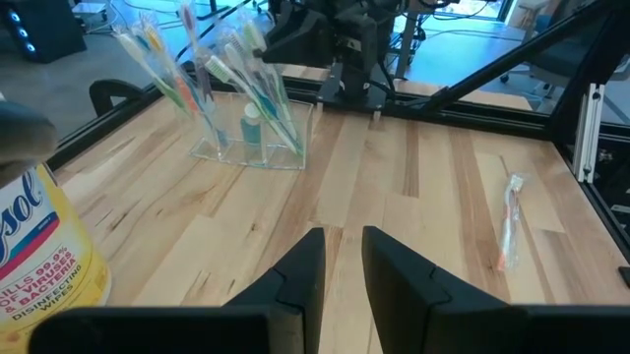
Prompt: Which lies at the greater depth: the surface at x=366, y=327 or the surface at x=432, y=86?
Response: The surface at x=432, y=86

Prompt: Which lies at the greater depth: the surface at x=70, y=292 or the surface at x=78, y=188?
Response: The surface at x=78, y=188

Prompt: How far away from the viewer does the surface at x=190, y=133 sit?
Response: 519 millimeters

